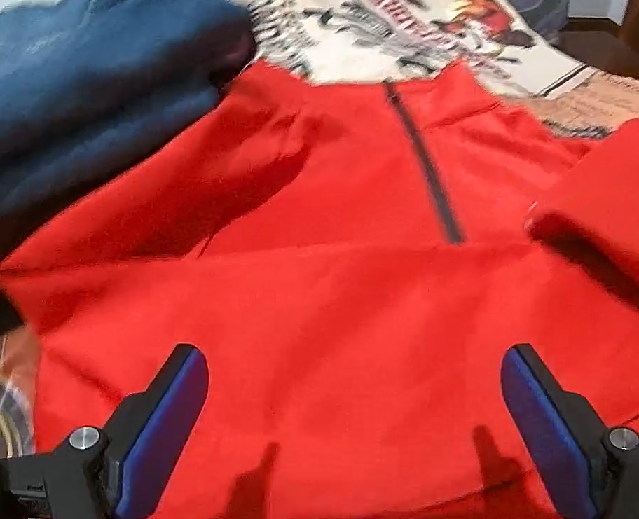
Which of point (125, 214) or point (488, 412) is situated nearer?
point (488, 412)

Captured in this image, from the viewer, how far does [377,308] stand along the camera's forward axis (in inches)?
8.82

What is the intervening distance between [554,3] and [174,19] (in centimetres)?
159.9

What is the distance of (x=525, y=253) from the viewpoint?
231mm

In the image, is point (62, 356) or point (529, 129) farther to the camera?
point (529, 129)

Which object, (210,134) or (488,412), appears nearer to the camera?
(488,412)

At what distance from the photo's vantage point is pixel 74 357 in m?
0.222

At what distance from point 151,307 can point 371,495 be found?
15.6 cm

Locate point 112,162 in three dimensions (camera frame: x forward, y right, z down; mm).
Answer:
(216, -116, -52)

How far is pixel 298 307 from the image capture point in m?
0.228

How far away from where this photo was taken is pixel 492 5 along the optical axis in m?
0.564

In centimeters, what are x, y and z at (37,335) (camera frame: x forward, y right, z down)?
(22.9, -18.1, 5.0)

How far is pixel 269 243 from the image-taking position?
0.269 meters

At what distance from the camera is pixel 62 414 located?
0.208m

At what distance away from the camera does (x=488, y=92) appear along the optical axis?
13.22 inches

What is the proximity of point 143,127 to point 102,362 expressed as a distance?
13.3 cm

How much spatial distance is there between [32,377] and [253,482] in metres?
0.183
